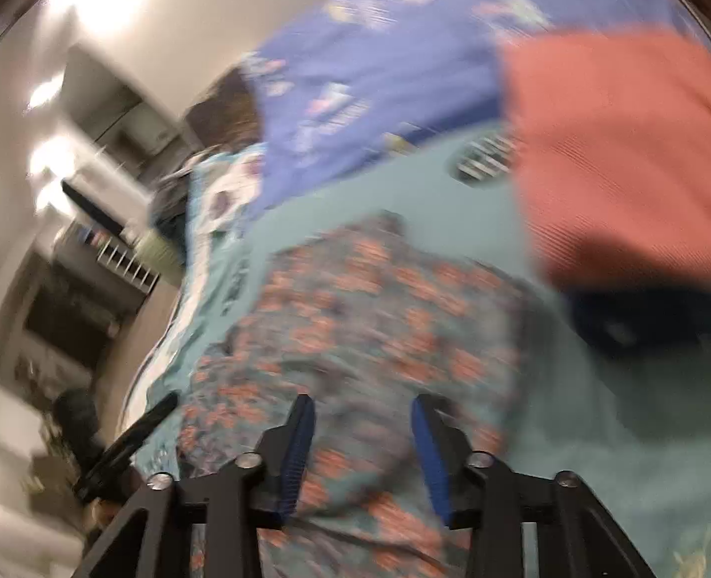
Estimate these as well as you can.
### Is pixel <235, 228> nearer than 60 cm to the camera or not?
no

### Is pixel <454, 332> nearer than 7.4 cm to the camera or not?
no

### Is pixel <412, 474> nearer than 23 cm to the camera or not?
yes

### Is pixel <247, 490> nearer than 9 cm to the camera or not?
yes

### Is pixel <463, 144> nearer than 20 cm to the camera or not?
no

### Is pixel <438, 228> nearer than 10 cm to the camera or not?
no

